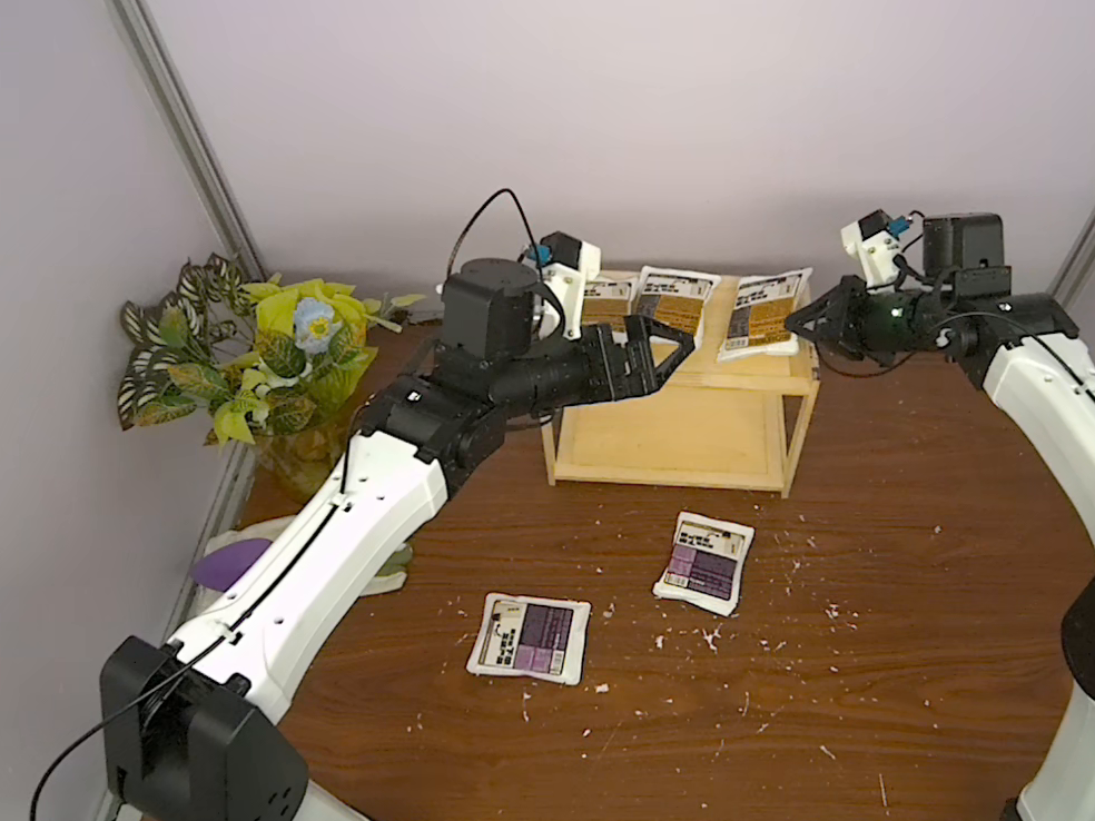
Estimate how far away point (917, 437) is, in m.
1.10
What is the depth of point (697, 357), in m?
0.91
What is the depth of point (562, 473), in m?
1.04
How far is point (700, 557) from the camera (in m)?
0.97
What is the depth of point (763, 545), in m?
0.99
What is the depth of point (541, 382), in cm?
64.0
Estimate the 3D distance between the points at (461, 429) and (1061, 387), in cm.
42.7
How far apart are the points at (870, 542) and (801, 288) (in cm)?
33.5
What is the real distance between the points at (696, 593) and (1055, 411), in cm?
48.2
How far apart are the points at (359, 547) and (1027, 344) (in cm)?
49.9
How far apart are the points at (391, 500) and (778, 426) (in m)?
0.68
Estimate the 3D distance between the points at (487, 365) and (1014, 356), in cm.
39.1
